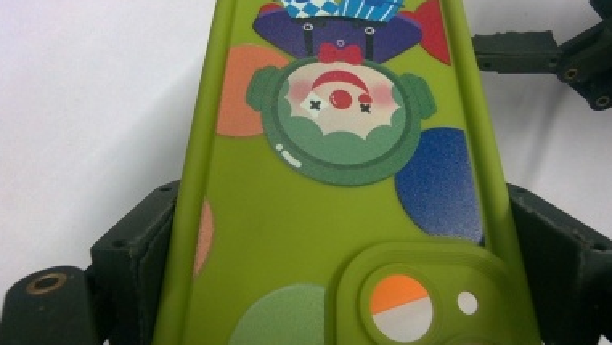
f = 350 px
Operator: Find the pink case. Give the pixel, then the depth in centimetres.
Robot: no pink case in view
Operator: How far away from the viewer does the green case at (325, 206) sit?
Robot: roughly 7.2 centimeters
Operator: Distance between the surface at (34, 259) and the scale at (415, 173) please
Robot: can't see any scale
